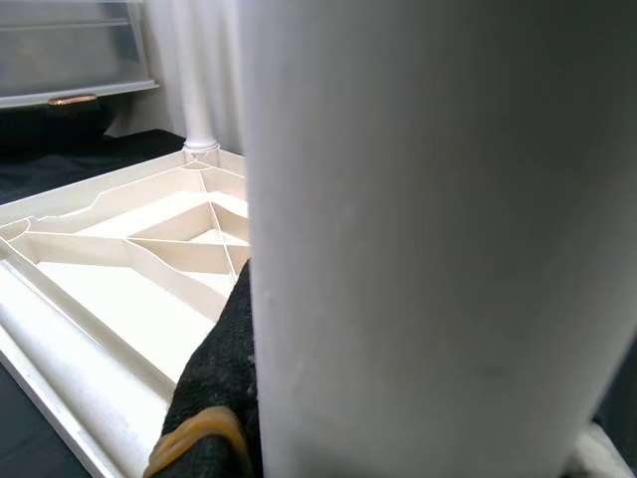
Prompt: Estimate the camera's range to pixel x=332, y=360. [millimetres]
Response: about 62 millimetres

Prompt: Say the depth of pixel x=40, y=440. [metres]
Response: about 0.240 metres

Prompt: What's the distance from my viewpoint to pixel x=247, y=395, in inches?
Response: about 2.7 inches

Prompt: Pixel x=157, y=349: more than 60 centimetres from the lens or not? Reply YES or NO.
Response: NO

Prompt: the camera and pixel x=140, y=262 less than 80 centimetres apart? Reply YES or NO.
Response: YES

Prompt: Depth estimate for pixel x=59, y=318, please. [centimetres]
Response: about 30.1 centimetres

